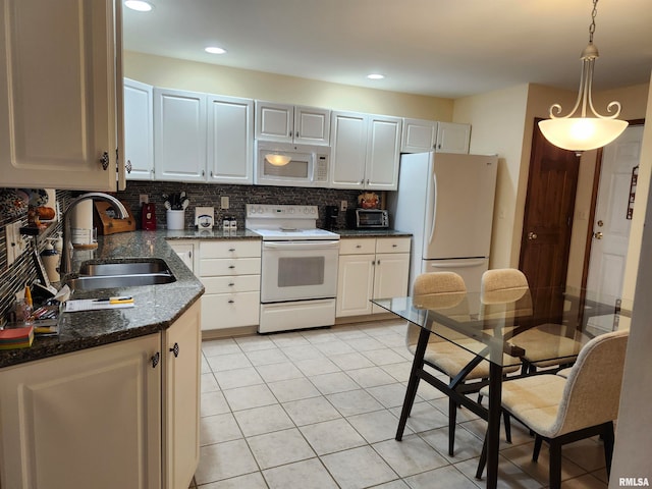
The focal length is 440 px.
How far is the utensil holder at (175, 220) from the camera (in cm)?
393.9
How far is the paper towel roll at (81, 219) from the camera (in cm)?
264.8
